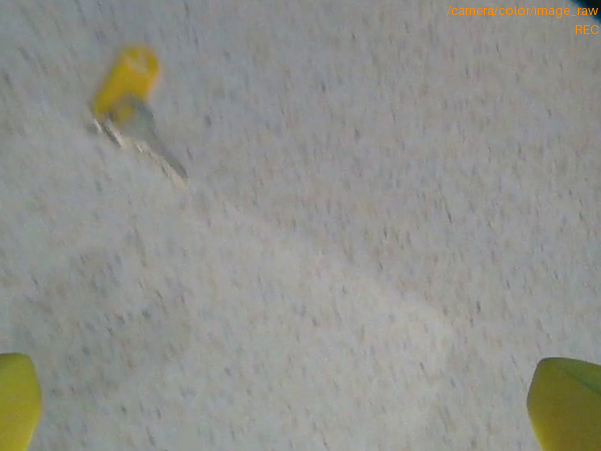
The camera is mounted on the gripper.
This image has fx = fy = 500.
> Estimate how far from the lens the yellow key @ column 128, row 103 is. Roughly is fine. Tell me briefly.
About 259 mm.
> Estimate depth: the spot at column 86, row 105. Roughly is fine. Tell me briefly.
Approximately 252 mm.
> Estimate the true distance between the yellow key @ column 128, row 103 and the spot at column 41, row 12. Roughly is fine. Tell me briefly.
Roughly 65 mm.
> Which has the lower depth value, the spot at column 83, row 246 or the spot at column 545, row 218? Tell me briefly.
Looks like the spot at column 83, row 246.
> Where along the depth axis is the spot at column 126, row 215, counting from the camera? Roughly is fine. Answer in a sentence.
The camera is 255 mm from the spot at column 126, row 215.
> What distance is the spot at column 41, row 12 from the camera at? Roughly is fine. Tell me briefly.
Approximately 247 mm.
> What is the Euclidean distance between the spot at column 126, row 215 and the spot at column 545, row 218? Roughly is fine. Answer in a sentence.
It comes to 291 mm.
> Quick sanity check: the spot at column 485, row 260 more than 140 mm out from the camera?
Yes.
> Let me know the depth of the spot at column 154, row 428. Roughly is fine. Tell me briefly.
Somewhere near 251 mm.
